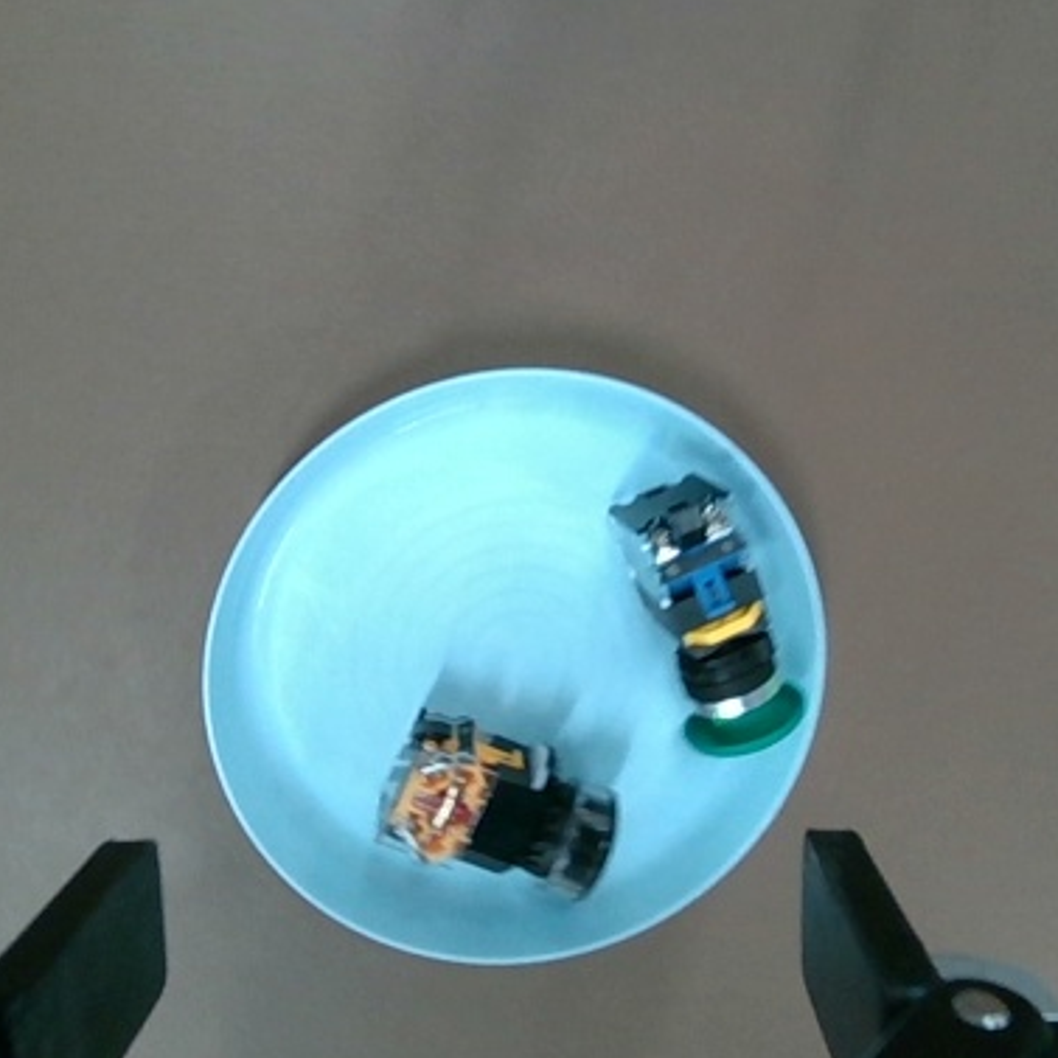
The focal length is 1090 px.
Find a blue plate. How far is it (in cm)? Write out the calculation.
Pixel: (430, 562)
Opposite edges: (206, 667), (823, 667)
Apparent size = 823 - 206 = 617 px
Physical size ≈ 18.4 cm
Depth = focal length * physical size / apparent size = 1090 * 18.4 / 617 = 32.5 cm
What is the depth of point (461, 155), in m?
0.313
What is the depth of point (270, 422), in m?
0.317
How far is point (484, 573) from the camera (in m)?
0.332
